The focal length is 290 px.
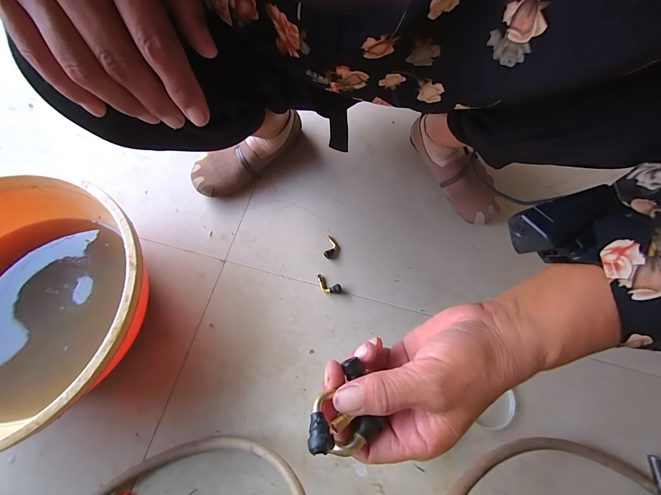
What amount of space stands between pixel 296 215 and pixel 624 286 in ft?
1.55

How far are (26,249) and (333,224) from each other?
56.2 centimetres

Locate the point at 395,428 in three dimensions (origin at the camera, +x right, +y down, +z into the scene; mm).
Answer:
(41, 114, 185)

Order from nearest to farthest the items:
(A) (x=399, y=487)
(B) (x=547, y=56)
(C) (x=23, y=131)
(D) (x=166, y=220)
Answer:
(B) (x=547, y=56) < (A) (x=399, y=487) < (D) (x=166, y=220) < (C) (x=23, y=131)

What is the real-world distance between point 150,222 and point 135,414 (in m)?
0.33

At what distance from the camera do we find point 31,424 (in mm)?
314

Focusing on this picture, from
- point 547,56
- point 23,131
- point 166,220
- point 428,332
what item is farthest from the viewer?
point 23,131

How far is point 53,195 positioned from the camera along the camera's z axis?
0.47 m

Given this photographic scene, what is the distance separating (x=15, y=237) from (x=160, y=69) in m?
0.57

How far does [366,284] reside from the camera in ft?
1.74

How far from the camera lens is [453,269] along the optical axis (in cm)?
54.9

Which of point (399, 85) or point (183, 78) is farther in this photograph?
point (399, 85)

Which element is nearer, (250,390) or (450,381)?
(450,381)

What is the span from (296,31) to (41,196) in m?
0.52

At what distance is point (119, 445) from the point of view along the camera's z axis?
1.410ft

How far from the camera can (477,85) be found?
0.667ft

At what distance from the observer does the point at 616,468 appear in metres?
0.44

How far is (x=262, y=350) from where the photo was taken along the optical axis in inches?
19.13

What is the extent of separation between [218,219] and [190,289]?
143 millimetres

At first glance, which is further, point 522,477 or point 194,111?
point 522,477

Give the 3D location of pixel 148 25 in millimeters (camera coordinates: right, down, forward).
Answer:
(-91, -111, 146)

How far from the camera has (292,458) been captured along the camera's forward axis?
0.43 m

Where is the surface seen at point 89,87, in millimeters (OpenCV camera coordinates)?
(-133, -88, 161)
